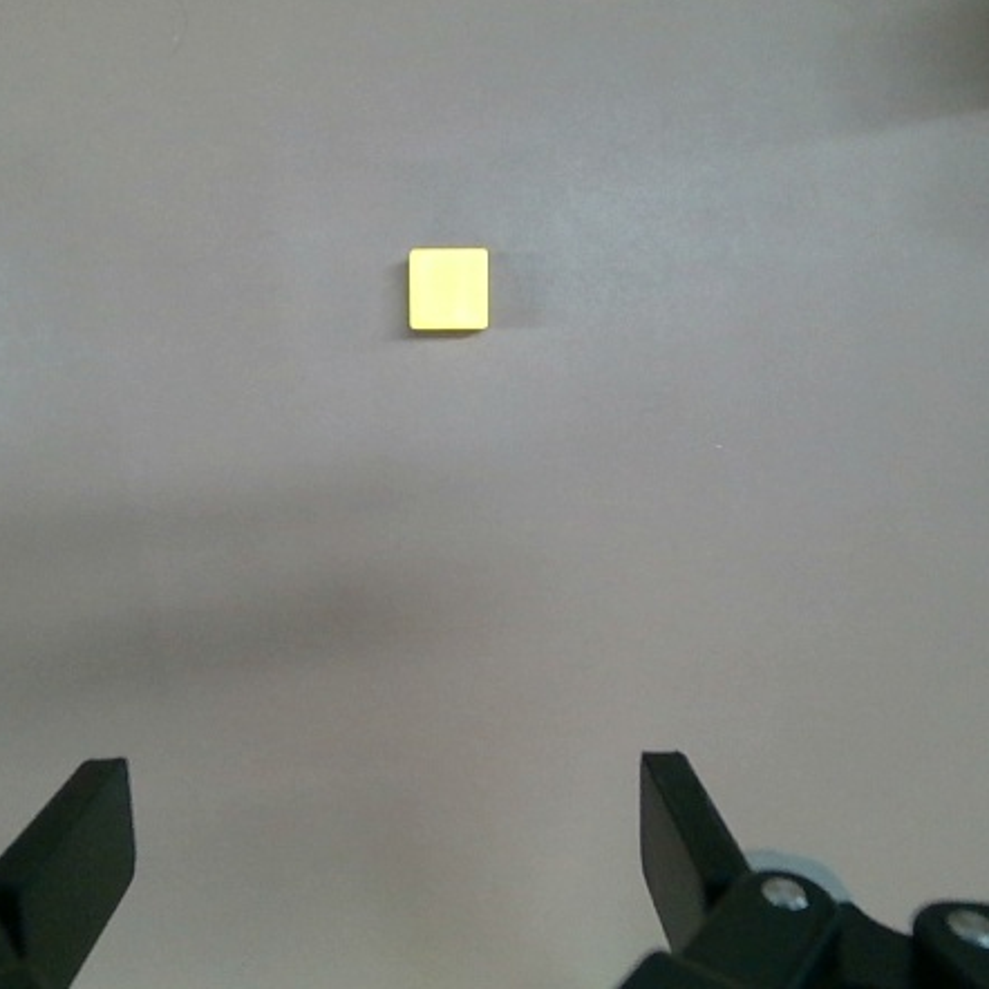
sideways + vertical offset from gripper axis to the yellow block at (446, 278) Right 1.6 centimeters and up 12.7 centimeters.
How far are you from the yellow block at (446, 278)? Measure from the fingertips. About 42.8 centimeters.
